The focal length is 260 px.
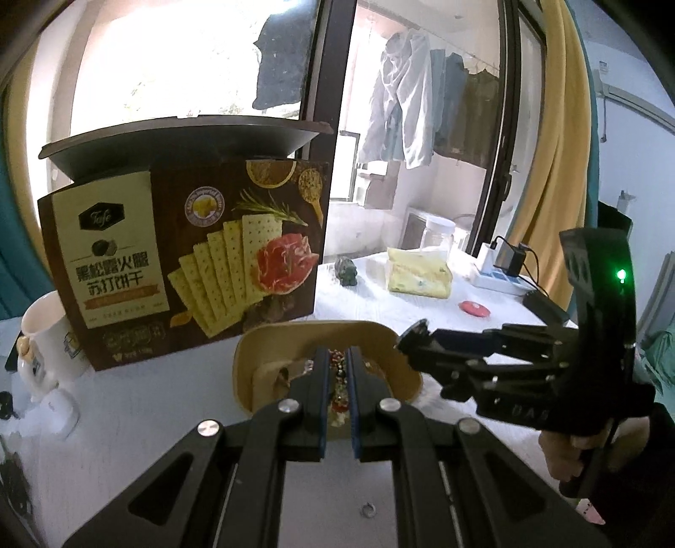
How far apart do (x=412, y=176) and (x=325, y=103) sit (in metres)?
2.03

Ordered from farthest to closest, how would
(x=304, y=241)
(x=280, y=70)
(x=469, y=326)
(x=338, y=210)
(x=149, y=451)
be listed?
(x=338, y=210) > (x=280, y=70) > (x=469, y=326) > (x=304, y=241) > (x=149, y=451)

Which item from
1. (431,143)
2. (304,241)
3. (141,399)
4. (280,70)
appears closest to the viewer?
(141,399)

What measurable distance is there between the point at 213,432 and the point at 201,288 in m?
0.23

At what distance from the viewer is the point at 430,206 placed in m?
2.42

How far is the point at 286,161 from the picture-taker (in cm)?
24.4

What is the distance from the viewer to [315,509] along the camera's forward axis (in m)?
0.15

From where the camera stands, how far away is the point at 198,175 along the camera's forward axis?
19.7 cm

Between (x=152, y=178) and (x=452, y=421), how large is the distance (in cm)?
38.0

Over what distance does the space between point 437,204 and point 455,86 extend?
1.40m

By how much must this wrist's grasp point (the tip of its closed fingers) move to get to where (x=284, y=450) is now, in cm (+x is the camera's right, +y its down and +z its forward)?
(-1.4, 1.3, -6.6)

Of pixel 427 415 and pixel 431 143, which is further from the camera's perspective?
pixel 431 143

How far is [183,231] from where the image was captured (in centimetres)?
21.5

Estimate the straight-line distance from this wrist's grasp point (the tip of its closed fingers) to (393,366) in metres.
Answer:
0.16

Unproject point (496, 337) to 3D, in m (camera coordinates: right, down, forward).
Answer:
(0.127, 0.038, 0.171)

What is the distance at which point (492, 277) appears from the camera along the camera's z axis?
49.6cm

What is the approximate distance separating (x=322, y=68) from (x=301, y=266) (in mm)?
436

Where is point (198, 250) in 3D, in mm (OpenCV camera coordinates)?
(-136, -38, 234)

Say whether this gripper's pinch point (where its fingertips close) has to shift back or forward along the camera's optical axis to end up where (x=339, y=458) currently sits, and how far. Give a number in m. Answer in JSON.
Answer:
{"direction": "forward", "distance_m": 0.065}

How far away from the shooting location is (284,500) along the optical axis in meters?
0.15

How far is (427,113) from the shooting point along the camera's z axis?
104.7cm

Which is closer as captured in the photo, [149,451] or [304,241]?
[149,451]

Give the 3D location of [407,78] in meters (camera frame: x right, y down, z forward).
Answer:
(0.400, -1.138, 1.026)

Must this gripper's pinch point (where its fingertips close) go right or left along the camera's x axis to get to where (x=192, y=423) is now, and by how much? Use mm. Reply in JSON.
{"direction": "left", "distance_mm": 136}

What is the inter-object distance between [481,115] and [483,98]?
0.408 feet

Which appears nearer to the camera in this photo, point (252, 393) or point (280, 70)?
point (252, 393)

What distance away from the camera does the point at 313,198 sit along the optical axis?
289mm
